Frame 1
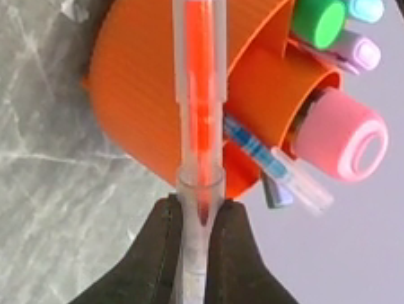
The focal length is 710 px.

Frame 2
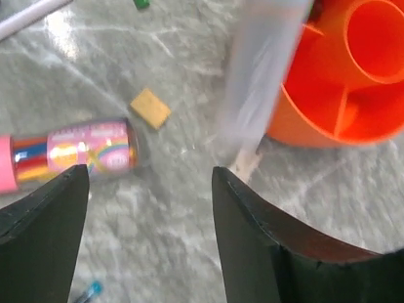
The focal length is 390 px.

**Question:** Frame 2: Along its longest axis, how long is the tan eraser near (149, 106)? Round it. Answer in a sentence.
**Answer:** The real-world length of the tan eraser near (149, 106) comes to approximately 3 centimeters.

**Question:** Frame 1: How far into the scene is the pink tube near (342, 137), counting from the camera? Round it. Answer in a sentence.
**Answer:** From where the picture was taken, the pink tube near (342, 137) is about 37 centimeters away.

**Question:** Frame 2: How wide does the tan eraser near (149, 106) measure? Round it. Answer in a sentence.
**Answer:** Side to side, the width of the tan eraser near (149, 106) is about 2 centimeters.

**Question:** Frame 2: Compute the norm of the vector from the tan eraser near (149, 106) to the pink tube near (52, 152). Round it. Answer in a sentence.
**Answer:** The tan eraser near (149, 106) and the pink tube near (52, 152) sit about 10 centimeters from each other.

